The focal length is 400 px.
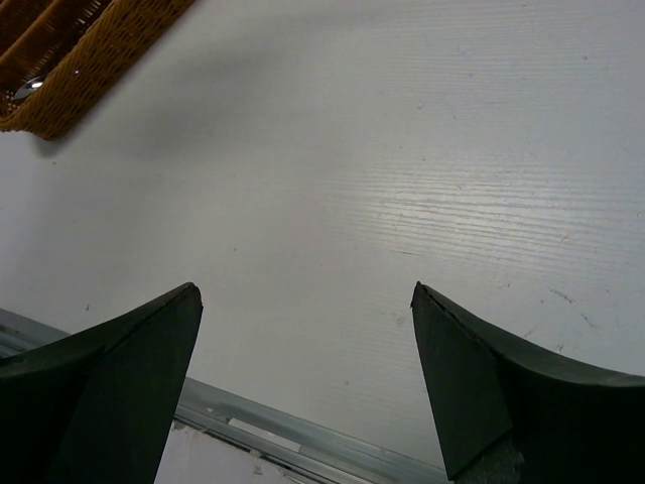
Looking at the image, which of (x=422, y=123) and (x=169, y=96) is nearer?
(x=422, y=123)

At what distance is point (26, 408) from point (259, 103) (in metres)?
0.390

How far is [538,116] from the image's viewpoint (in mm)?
301

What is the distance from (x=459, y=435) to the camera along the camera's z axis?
10.0cm

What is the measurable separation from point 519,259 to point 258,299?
22.6cm

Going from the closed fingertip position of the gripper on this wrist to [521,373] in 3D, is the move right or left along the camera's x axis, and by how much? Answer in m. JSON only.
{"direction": "right", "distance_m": 0.042}

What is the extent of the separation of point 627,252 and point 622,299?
0.107 feet

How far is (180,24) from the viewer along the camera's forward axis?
475 millimetres

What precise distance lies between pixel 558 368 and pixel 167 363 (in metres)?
0.101

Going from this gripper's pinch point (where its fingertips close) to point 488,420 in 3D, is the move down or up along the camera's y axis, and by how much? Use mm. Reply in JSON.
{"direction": "down", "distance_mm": 20}

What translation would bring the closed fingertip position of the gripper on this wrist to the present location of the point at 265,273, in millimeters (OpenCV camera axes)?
(-48, 8, 225)

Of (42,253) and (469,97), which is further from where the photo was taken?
(42,253)

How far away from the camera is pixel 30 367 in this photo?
69mm

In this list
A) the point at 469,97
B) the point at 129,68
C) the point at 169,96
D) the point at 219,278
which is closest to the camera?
the point at 469,97

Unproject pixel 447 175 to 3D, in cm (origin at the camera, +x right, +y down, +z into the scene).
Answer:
(10.2, -5.9, 32.1)

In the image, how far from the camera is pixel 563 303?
27.6 cm

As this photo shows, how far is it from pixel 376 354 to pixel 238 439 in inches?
6.11

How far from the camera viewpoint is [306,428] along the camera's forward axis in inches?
13.21

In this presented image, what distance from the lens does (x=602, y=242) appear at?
0.893 ft

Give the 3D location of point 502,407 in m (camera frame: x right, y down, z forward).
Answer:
(0.035, 0.031, 0.076)

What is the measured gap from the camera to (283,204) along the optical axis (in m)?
0.378

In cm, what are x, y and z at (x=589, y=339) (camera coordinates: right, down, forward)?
(18.2, 6.2, 26.6)

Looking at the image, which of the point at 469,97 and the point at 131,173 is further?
the point at 131,173

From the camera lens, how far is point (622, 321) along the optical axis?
0.261 meters

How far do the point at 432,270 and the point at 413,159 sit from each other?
0.096m

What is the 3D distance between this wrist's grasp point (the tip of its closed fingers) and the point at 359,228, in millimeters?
202

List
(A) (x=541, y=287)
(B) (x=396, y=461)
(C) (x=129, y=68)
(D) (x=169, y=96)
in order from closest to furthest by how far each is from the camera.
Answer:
(A) (x=541, y=287), (B) (x=396, y=461), (D) (x=169, y=96), (C) (x=129, y=68)
